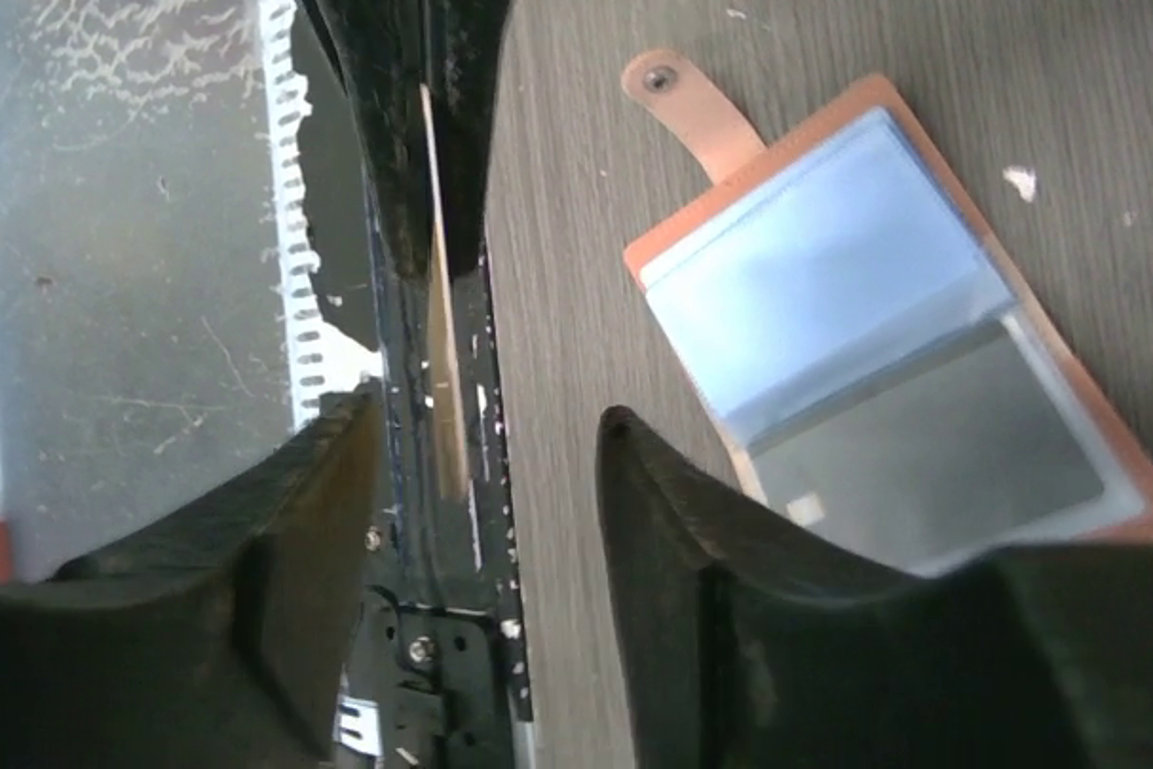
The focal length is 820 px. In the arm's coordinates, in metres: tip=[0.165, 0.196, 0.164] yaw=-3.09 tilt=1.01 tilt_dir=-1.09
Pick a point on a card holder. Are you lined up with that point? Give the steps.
Card holder: pixel (920, 426)
Going straight down, the gripper lands at: (738, 380)
Error right in the image ≈ 0.056 m
Error up in the image ≈ -0.011 m
Image right, in the arm's axes = (cos(yaw), sin(yaw)) = (cos(-3.09), sin(-3.09)) = (-0.999, -0.052)
Image up, in the arm's axes = (-sin(yaw), cos(yaw)) = (0.052, -0.999)
Move = error right × image right + error up × image up = 0.056 × (-0.999, -0.052) + (-0.011) × (0.052, -0.999) = (-0.057, 0.008) m
Target = tip + move = (0.165, 0.196) + (-0.057, 0.008) = (0.108, 0.204) m
Distance to move = √((-0.057)² + 0.008²) = 0.058 m
Lined up (within 0.02 m)? 0.058 ≥ 0.02, so no
